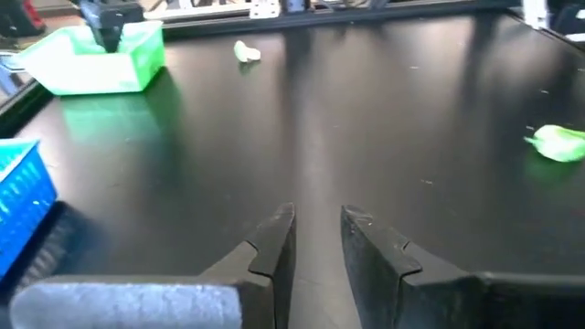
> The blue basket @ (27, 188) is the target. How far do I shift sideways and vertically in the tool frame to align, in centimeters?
Shift 21.2 centimeters to the left and 3.6 centimeters down.
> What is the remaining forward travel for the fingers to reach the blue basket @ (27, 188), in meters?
The blue basket @ (27, 188) is 0.105 meters ahead.
